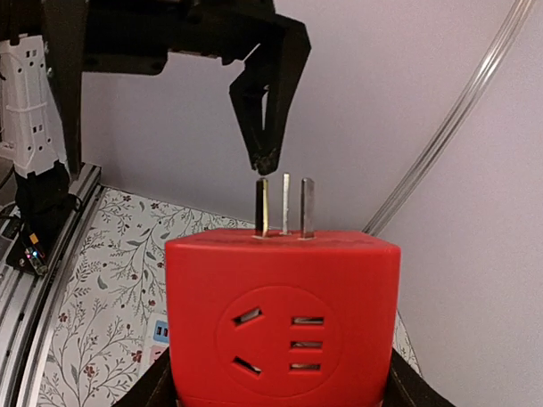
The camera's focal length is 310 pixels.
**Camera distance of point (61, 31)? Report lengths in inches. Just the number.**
3.4

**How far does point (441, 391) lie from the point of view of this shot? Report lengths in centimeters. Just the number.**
48.1

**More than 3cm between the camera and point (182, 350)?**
Yes

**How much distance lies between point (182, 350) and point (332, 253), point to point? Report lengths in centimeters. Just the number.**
4.5

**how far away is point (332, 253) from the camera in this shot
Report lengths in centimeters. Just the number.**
6.7

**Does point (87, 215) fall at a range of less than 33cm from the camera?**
No

